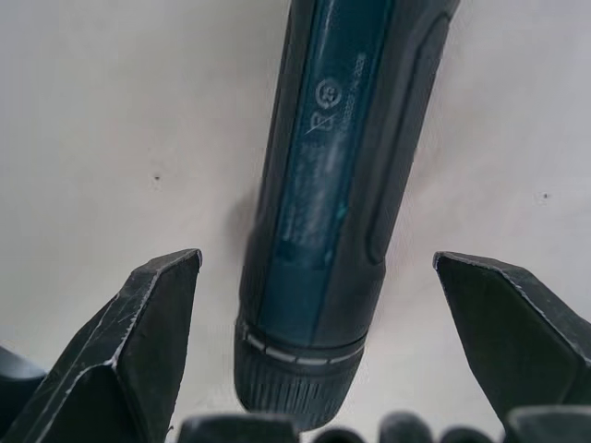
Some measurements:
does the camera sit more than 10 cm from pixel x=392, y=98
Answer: No
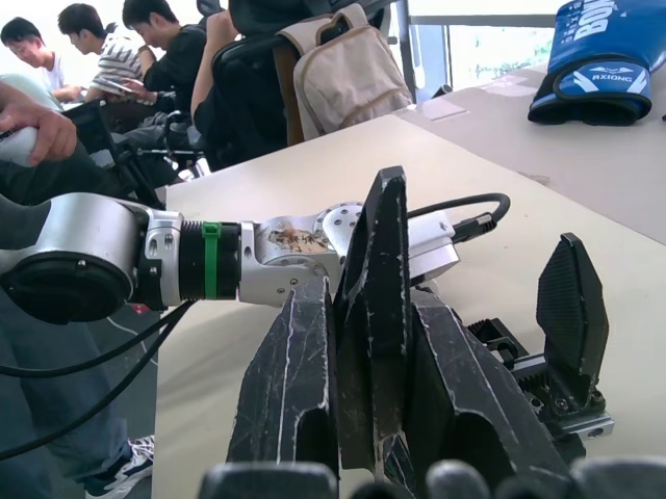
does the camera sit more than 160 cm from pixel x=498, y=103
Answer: No
